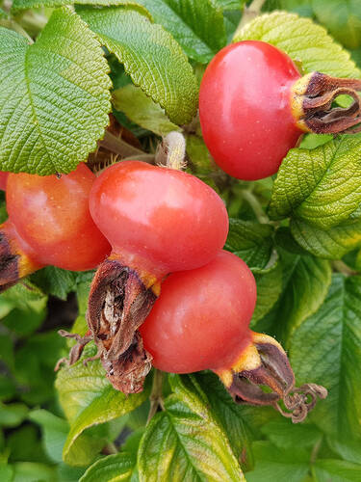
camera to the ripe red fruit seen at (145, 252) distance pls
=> 12.5 cm.
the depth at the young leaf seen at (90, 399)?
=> 16.1 cm.
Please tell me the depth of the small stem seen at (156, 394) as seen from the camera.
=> 16.4 cm.
